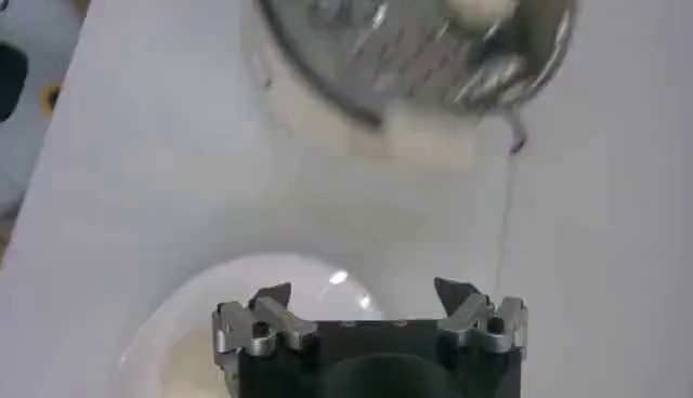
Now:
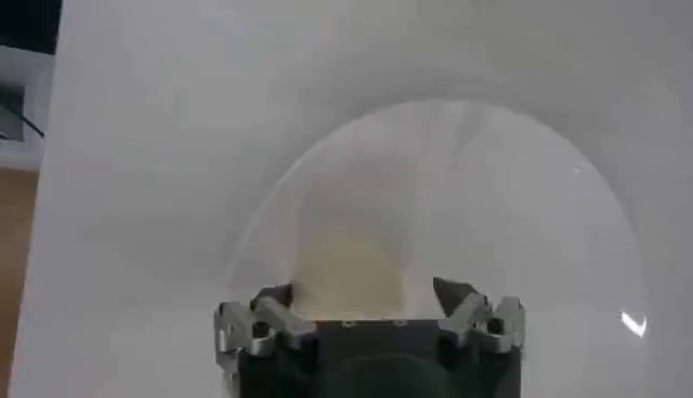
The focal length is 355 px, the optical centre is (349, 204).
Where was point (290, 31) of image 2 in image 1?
[184, 202]
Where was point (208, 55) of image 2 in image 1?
[127, 215]
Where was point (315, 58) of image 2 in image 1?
[198, 219]
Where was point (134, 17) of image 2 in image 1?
[79, 190]
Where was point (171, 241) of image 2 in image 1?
[85, 335]
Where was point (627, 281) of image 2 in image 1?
hidden
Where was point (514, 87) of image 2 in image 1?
[328, 237]
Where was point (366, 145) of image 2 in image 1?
[223, 278]
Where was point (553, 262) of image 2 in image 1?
hidden
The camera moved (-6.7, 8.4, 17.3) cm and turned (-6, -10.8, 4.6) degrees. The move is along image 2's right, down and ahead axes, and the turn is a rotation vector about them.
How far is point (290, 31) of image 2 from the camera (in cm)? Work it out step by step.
Same point in image 1: (184, 202)
Lens distortion: small
With the camera's turn undone = (184, 202) rotated by (6, 10.8, -4.6) degrees = (258, 176)
Parallax in y = 176 − 31 = 145 px
Pixels from centre = 176 − 204 = -28 px
Depth = (focal length × move down − pixels from centre × move ahead) / parallax = (355 × 8.4 − (-28) × 17.3) / 145 = (2982 − (-484.4)) / 145 = 3466.4 / 145 = 23.9 cm
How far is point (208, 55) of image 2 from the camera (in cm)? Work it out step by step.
Same point in image 1: (127, 215)
Lens distortion: small
With the camera's turn undone = (127, 215) rotated by (6, 10.8, -4.6) degrees = (211, 192)
Parallax in y = 192 − 55 = 137 px
Pixels from centre = 192 − 204 = -12 px
Depth = (focal length × move down − pixels from centre × move ahead) / parallax = (355 × 8.4 − (-12) × 17.3) / 137 = (2982 − (-207.6)) / 137 = 3189.6 / 137 = 23.3 cm
